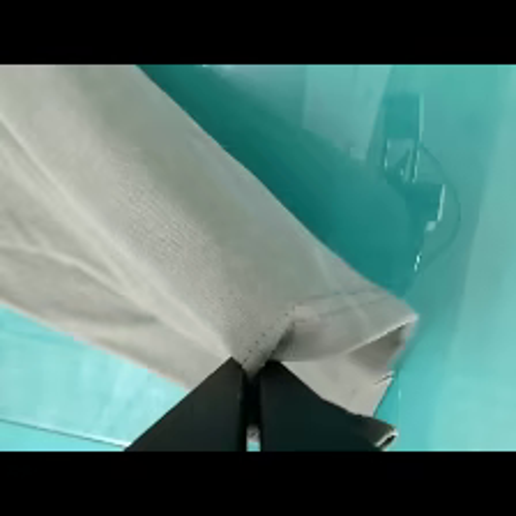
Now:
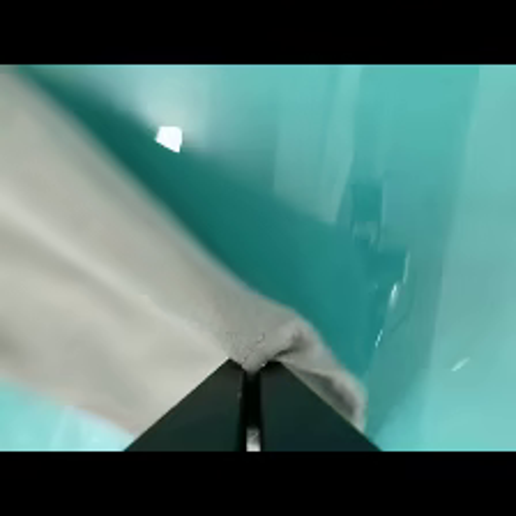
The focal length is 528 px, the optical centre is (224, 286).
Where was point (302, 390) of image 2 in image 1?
on the gripper
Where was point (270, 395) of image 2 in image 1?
on the gripper
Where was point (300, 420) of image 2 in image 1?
on the gripper
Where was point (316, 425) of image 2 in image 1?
on the gripper
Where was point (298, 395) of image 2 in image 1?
on the gripper
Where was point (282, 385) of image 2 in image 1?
on the gripper
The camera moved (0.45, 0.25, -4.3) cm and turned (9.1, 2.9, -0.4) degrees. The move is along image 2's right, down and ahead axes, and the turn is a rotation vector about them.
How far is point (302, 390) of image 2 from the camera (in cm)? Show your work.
Same point in image 1: it moves with the camera, so can't triangulate
Estimated depth ~ 13.1 cm
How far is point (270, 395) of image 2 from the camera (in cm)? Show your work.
Same point in image 1: it moves with the camera, so can't triangulate
Estimated depth ~ 13.2 cm
